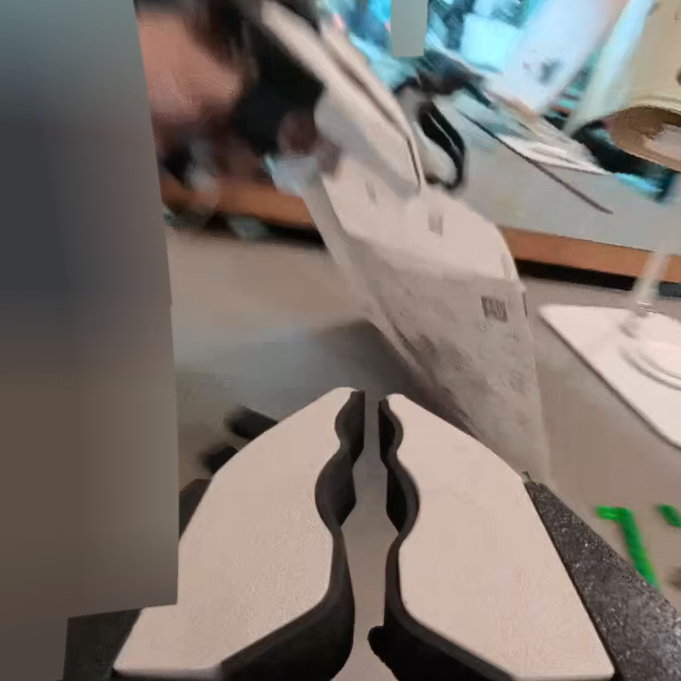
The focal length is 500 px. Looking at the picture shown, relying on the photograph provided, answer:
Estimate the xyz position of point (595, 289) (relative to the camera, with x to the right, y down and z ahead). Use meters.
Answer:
(0.298, -0.051, 0.591)

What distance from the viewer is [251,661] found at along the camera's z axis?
5.8cm

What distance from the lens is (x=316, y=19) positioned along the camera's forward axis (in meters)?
0.283

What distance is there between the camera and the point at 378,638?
0.614 feet

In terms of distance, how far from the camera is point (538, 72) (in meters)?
0.977

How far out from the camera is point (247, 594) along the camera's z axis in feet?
0.223

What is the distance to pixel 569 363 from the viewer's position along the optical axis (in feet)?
1.386

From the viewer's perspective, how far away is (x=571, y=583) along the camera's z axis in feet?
0.221

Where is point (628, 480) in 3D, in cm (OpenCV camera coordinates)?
(18.3, 9.1, 29.8)

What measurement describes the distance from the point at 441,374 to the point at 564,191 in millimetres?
648

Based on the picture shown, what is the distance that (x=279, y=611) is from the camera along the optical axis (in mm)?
65

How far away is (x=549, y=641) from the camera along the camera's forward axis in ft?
0.192

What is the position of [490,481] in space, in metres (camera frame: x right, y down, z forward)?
(0.028, 0.027, 0.090)

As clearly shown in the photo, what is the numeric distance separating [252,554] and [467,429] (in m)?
0.261
